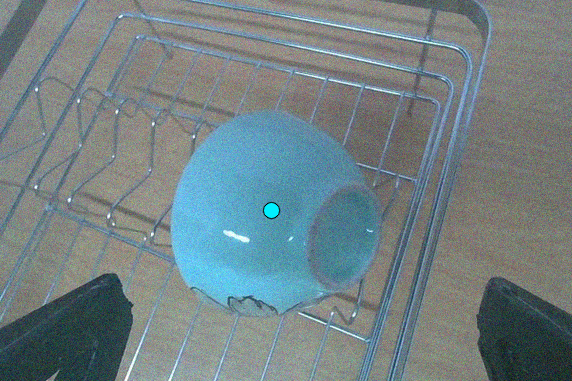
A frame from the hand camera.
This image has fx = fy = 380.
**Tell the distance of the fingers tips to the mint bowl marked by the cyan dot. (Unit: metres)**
0.075 m

